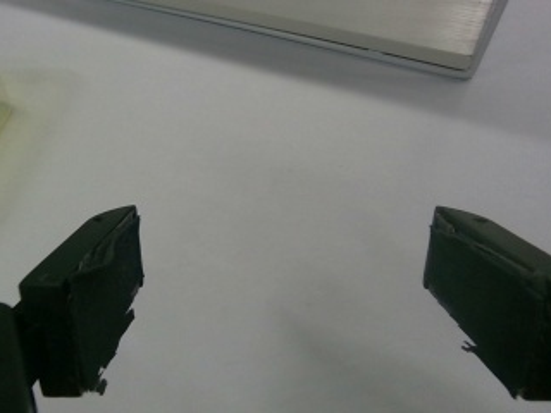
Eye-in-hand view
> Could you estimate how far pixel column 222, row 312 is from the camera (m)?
0.154 m.
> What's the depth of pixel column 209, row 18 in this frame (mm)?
288 mm.
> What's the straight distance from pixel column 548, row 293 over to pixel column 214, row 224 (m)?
0.138 m.
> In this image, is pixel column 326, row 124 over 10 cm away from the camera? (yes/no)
Yes.
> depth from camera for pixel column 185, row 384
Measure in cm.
13.9 cm.
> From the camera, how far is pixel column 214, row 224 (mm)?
180 mm.
